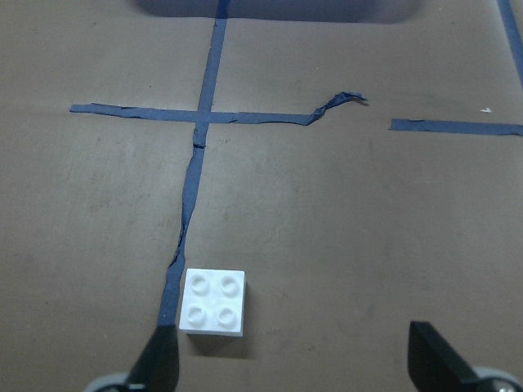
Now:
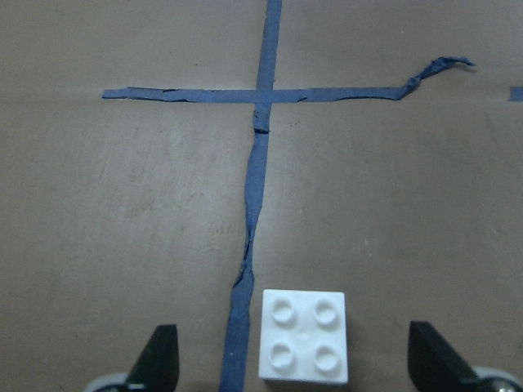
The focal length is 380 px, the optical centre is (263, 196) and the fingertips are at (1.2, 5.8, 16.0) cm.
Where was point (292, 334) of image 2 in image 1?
[204, 299]
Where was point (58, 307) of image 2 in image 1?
[32, 281]
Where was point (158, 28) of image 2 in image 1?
[119, 51]
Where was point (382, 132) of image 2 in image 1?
[291, 151]
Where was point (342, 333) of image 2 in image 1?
[240, 299]
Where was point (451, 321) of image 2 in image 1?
[324, 292]
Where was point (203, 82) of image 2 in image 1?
[155, 102]
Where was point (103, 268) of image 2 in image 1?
[68, 251]
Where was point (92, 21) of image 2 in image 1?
[62, 41]
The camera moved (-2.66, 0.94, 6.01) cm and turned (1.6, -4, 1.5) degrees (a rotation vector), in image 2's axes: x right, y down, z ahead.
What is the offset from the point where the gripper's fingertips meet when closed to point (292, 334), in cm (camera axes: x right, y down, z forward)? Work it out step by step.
Match in image 1: (204, 299)
Lens distortion: small
Without the rotation = (204, 299) rotated by (-1.6, 4, -1.5) degrees = (233, 311)
Shift in x = 233 − 292 = -59 px
Pixels from centre = 233 − 263 = -30 px
Depth = (focal length × move right − pixels from centre × move ahead) ÷ shift = (380 × (-2.66) − (-30) × 6.01) ÷ (-59) = (-1010.8 − (-180.3)) ÷ (-59) = -830.5 ÷ (-59) = 14.1 cm
Right of the camera = (x − centre x) × depth ÷ focal length = (292 − 263) × 14.1 ÷ 380 = 1.1 cm
Down from the camera = (y − centre y) × depth ÷ focal length = (334 − 196) × 14.1 ÷ 380 = 5.1 cm
From the fingertips = (right, down, depth) − fingertips = (1.1, 5.1, 14.1) − (1.2, 5.8, 16.0) = (-0.1, -0.7, -1.9) cm
Is that point where the fingertips would close? yes
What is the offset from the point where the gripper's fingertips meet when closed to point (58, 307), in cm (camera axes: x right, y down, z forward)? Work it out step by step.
Match in image 1: (32, 281)
Lens distortion: small
Without the rotation = (32, 281) rotated by (-1.6, 4, -1.5) degrees = (68, 294)
Shift in y = 294 − 307 = -13 px
Pixels from centre = 294 − 196 = 98 px
Depth = (focal length × move down − pixels from centre × move ahead) ÷ shift = (380 × 0.94 − 98 × 6.01) ÷ (-13) = (357.2 − 588.98) ÷ (-13) = -231.78 ÷ (-13) = 17.8 cm
Right of the camera = (x − centre x) × depth ÷ focal length = (58 − 263) × 17.8 ÷ 380 = -9.6 cm
Down from the camera = (y − centre y) × depth ÷ focal length = (307 − 196) × 17.8 ÷ 380 = 5.2 cm
From the fingertips = (right, down, depth) − fingertips = (-9.6, 5.2, 17.8) − (1.2, 5.8, 16.0) = (-10.8, -0.6, 1.8) cm
Is that point where the fingertips would close? no
